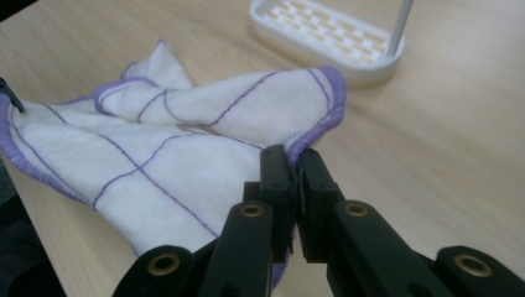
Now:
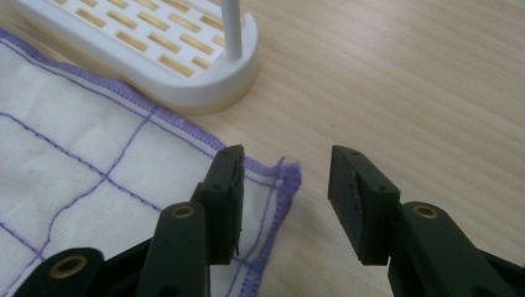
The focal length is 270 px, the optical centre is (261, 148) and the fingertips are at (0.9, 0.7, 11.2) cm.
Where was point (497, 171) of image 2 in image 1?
out of view
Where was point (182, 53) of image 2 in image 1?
[354, 53]
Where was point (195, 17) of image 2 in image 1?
[360, 34]
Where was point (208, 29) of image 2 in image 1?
[368, 40]
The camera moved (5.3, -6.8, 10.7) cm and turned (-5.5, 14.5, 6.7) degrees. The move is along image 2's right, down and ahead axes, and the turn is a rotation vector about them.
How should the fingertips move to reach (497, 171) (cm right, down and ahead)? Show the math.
In image 1: out of view, so can't triangulate
Depth ≈ 14.0 cm
Right of the camera = (x − centre x) × depth / focal length = (497 − 261) × 14.0 / 270 = 12.2 cm
Down from the camera = (y − centre y) × depth / focal length = (171 − 148) × 14.0 / 270 = 1.2 cm
Offset = (right, down, depth) − fingertips = (12.2, 1.2, 14.0) − (0.9, 0.7, 11.2) = (11.3, 0.5, 2.8) cm
If I closed now, would that point be between the fingertips? no
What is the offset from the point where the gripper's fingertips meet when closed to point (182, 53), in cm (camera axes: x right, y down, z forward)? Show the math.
In image 1: (354, 53)
Lens distortion: small
With the camera's turn undone = (354, 53) rotated by (5.5, -14.5, -6.7) degrees = (272, 22)
Disparity in x = 272 − 182 = 90 px
Pixels from centre = 272 − 261 = 11 px
Depth = (focal length × move right − pixels from centre × move ahead) / disparity = (270 × 5.3 − 11 × 10.7) / 90 = (1431 − 117.7) / 90 = 1313.3 / 90 = 14.6 cm
Right of the camera = (x − centre x) × depth / focal length = (182 − 261) × 14.6 / 270 = -4.3 cm
Down from the camera = (y − centre y) × depth / focal length = (53 − 148) × 14.6 / 270 = -5.1 cm
Offset = (right, down, depth) − fingertips = (-4.3, -5.1, 14.6) − (0.9, 0.7, 11.2) = (-5.2, -5.8, 3.4) cm
If I closed now, would that point be between the fingertips? no
